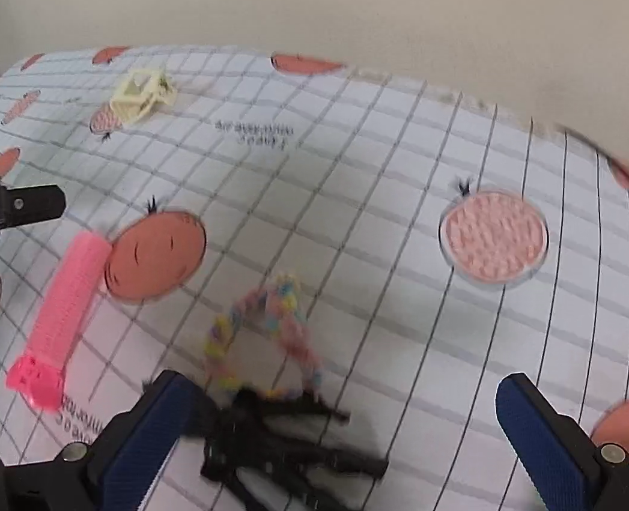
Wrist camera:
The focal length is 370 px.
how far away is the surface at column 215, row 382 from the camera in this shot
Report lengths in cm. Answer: It's 14.6cm away.
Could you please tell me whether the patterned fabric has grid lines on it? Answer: Yes, it does.
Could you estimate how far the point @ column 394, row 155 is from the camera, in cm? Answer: The camera is 22.5cm from the point @ column 394, row 155.
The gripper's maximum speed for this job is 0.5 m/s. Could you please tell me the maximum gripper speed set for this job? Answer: 0.5 m/s
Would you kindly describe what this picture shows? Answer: A white checked cloth printed with reddish fruit-like shapes holds a pink item, a pastel beaded-looking loop, a pale yellow object and a black claw-like object, with dark gripper parts at the edges.
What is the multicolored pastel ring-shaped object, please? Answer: It looks like a beaded bracelet.
